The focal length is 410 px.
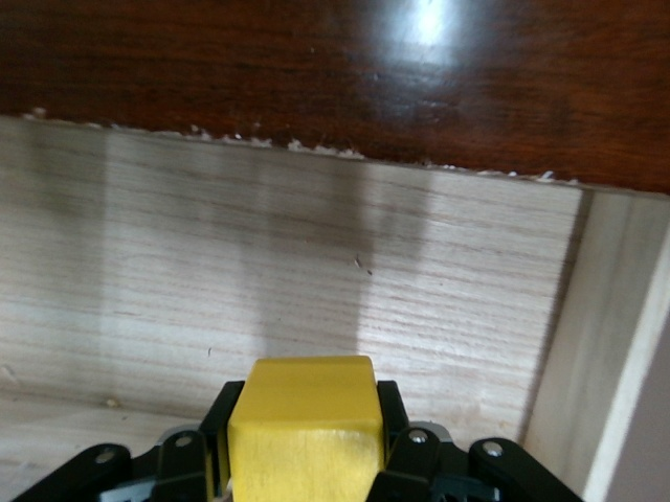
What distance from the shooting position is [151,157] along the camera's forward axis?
201 mm

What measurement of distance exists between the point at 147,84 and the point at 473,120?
9.0 cm

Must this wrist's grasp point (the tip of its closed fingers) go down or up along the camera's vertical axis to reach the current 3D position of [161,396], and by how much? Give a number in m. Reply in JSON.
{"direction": "down", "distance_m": 0.021}

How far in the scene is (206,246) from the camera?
0.684ft

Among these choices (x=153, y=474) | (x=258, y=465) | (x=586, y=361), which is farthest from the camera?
(x=586, y=361)

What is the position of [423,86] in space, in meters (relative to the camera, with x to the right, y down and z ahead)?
(0.023, -0.045, 0.110)

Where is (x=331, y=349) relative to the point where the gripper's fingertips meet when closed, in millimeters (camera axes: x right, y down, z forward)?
(7, -7, 54)

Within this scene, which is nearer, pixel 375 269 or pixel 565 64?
pixel 565 64

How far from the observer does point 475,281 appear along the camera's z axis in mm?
210

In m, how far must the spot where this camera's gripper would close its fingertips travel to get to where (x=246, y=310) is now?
0.070

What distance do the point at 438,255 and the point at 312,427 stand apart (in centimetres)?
11.4

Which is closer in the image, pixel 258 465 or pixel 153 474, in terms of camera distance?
pixel 153 474

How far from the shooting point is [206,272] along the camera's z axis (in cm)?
21.1

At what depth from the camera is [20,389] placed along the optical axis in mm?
222

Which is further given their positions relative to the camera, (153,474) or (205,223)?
(205,223)

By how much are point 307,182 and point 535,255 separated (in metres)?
0.122

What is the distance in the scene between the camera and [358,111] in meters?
0.111

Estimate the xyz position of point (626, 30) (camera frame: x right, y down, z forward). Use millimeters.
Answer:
(77, -59, 108)

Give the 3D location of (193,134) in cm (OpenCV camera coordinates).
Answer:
(-4.0, -3.3, 11.2)

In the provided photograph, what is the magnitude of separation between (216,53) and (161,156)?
10.7 centimetres

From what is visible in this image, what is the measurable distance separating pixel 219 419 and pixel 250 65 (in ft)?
0.349

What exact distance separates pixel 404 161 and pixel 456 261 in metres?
0.109

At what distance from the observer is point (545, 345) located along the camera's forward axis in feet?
0.703

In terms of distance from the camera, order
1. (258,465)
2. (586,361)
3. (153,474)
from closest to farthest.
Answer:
(153,474)
(258,465)
(586,361)

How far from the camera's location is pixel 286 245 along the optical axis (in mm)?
208

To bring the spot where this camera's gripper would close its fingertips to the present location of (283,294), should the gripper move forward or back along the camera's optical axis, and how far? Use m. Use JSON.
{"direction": "forward", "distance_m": 0.049}

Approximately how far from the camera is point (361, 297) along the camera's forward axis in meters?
0.213
